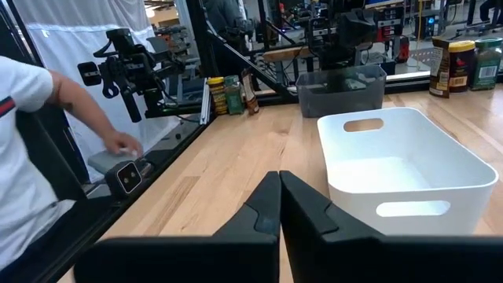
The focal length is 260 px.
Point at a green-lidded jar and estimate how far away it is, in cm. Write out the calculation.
Pixel: (488, 45)
Endpoints: (483, 89), (490, 38)
Size in the image = sqrt((490 - 483)^2 + (89 - 38)^2) = 51 px
Actual size: about 10.8 cm
Distance from the camera = focal length * actual size / size in the image = 260 * 10.8 / 51 = 55.1 cm
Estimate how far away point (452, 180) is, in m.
0.273
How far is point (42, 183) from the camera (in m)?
0.506
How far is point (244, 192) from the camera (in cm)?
36.8
